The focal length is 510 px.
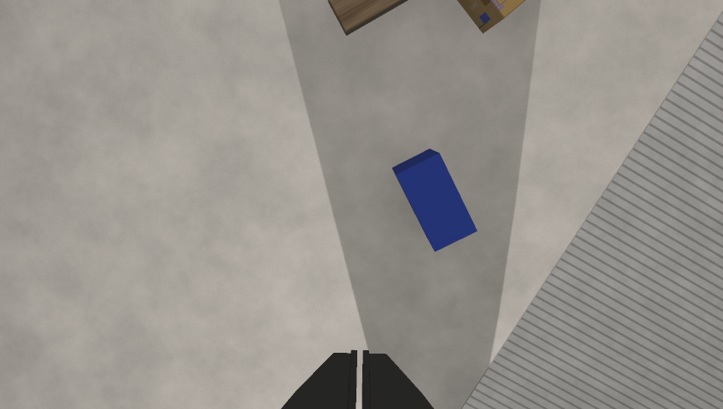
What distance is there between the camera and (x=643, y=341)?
113.0 centimetres

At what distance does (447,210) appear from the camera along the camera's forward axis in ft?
1.271

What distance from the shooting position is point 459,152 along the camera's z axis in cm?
43.8

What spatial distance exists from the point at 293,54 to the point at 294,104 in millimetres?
41

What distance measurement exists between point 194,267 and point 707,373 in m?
1.199

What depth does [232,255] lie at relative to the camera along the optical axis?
0.453 metres

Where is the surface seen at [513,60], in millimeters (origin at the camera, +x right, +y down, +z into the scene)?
(127, -120, 425)

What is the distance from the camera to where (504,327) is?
464 mm

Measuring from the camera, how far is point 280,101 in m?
0.431

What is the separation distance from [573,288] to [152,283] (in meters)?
0.929

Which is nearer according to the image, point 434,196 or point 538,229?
point 434,196

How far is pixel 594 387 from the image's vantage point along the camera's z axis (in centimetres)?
114.9

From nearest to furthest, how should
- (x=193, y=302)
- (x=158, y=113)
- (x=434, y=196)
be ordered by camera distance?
(x=434, y=196)
(x=158, y=113)
(x=193, y=302)

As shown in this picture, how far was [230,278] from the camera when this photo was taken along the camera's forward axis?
1.499 feet

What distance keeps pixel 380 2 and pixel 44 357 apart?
1.431 feet

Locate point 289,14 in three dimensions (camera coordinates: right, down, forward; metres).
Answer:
(-0.059, -0.157, 0.419)

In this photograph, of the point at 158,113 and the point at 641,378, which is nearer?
the point at 158,113

